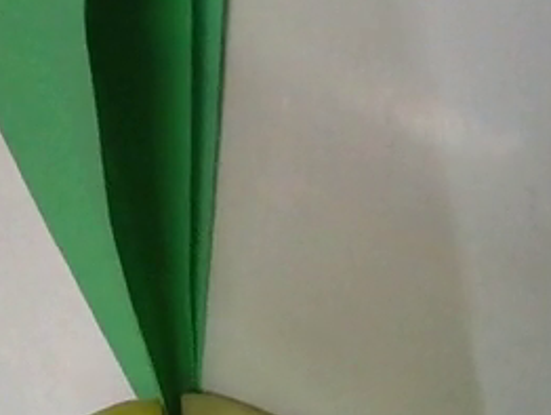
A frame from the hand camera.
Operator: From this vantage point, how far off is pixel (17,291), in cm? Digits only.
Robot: 11.3
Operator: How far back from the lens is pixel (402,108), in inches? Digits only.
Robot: 2.5
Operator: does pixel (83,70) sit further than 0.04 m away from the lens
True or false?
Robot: true
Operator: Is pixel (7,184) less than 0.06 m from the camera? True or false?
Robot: false
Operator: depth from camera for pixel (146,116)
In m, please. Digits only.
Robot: 0.079
